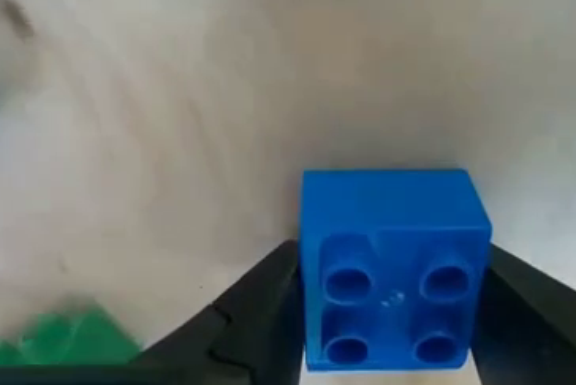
If someone behind the camera can't find the small blue studded plastic block at <394, 222>, should I say check to the left or right of the green block at <70, 339>?
Answer:
right
If the arm must grab whichever item is horizontally nearer the left edge of the image, which does it take, the green block at <70, 339> or the small blue studded plastic block at <394, 222>?
Answer:
the green block
